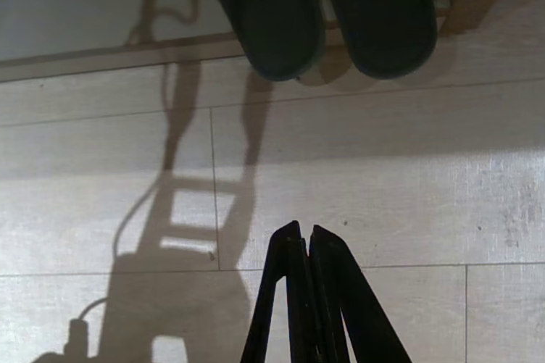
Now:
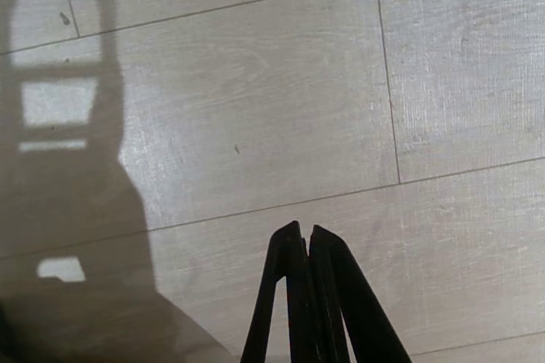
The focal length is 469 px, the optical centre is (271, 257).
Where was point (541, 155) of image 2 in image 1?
out of view
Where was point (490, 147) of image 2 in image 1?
out of view
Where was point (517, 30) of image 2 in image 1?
out of view
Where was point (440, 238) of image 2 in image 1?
out of view
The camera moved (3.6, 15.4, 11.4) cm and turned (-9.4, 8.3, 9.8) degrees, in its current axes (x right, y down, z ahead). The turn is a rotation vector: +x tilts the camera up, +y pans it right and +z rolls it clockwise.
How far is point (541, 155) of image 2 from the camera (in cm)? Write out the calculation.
In image 1: out of view, so can't triangulate
Estimated depth ≈ 47.7 cm
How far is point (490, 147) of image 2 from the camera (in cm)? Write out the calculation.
In image 1: out of view, so can't triangulate
Estimated depth ≈ 47.5 cm
